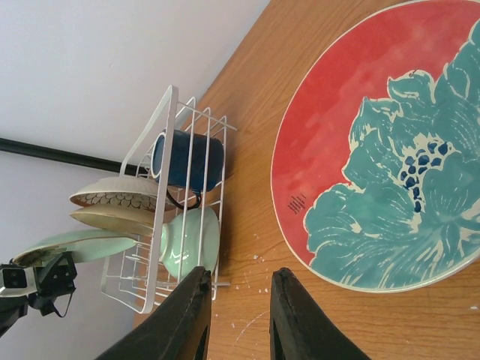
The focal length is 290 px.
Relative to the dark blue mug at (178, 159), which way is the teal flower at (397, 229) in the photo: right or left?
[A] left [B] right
[B]
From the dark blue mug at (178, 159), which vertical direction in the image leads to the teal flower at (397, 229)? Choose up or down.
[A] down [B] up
[A]
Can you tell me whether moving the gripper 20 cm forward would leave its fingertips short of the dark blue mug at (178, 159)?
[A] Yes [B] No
[A]
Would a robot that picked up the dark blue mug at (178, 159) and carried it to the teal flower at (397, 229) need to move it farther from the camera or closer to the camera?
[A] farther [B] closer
[B]
